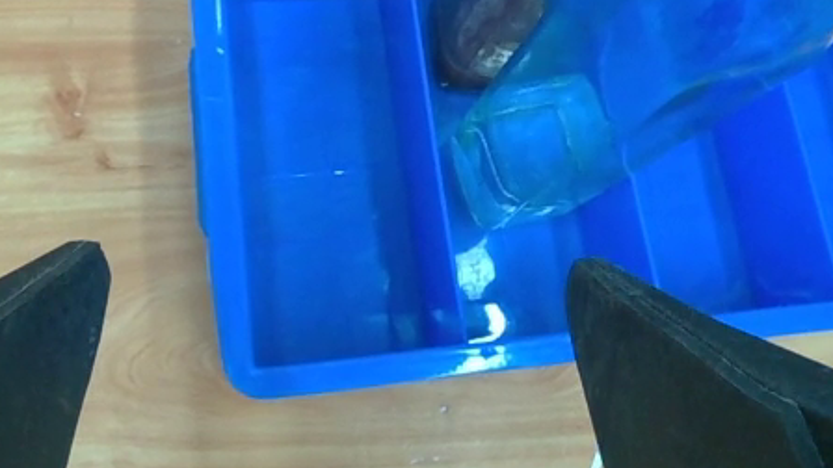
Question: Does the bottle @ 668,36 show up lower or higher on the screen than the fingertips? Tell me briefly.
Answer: In the photo, the bottle @ 668,36 appears higher than the fingertips.

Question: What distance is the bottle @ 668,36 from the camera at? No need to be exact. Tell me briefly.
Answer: The camera is 21 cm from the bottle @ 668,36.

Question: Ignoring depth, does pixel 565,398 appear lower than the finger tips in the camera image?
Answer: Yes.

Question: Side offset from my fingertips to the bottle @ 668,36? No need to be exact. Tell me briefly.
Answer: That's 9 cm to the right.

